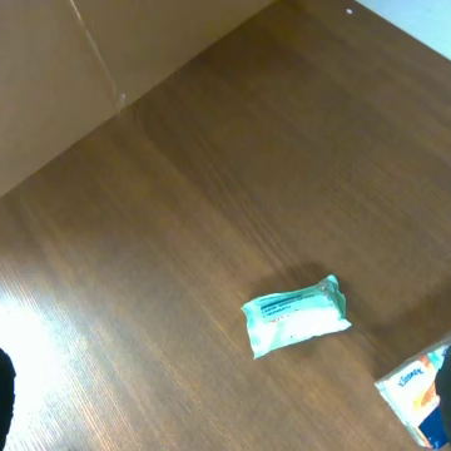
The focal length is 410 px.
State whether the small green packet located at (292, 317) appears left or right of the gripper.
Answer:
right
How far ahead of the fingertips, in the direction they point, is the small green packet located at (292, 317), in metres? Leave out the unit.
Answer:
0.290
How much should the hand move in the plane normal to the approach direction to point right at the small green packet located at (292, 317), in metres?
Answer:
right: 0.056; down: 0.216
